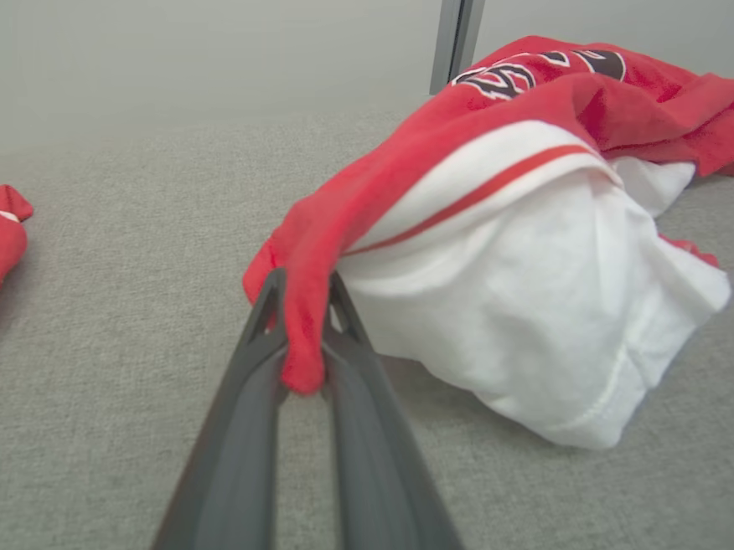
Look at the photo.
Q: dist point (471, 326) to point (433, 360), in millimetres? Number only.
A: 16
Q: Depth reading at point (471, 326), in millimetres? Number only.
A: 122
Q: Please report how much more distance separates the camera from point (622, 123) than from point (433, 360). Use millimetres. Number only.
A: 54
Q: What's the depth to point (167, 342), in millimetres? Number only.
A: 173
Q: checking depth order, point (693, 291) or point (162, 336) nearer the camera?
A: point (693, 291)
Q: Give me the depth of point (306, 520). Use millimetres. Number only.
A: 133
